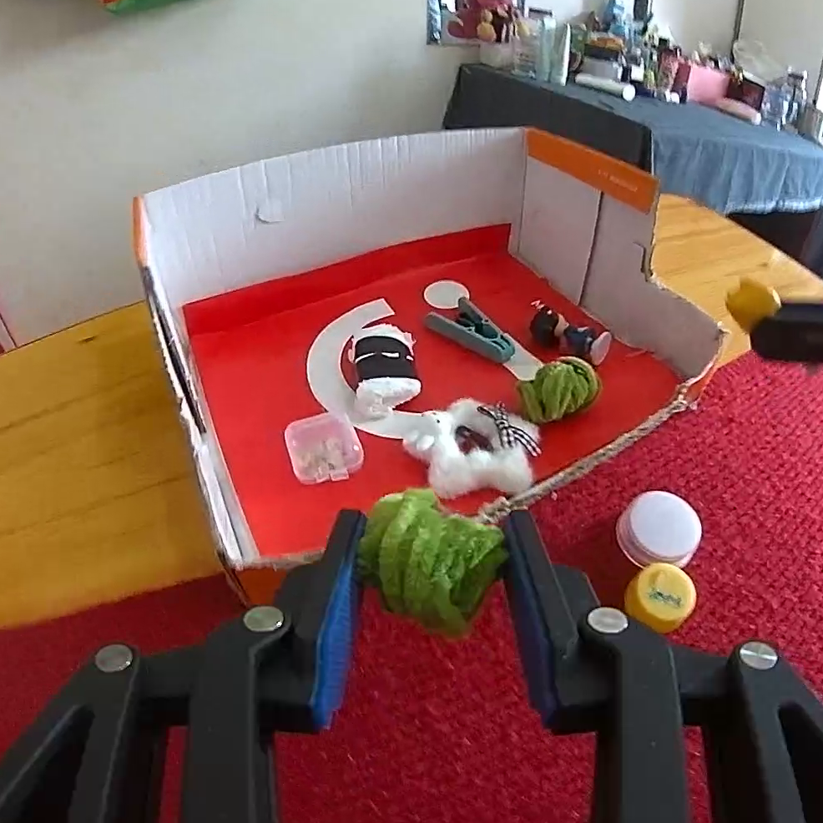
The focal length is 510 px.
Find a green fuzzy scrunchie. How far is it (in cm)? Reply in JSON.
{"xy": [428, 558], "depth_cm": 9.9}
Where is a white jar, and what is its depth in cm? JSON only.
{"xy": [659, 526], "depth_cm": 21.4}
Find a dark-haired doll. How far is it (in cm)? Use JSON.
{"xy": [567, 334], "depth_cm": 30.8}
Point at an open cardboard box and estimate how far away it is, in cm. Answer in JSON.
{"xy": [349, 191], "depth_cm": 31.6}
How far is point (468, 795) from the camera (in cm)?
14.0
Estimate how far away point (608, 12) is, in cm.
113.3
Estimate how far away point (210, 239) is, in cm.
28.3
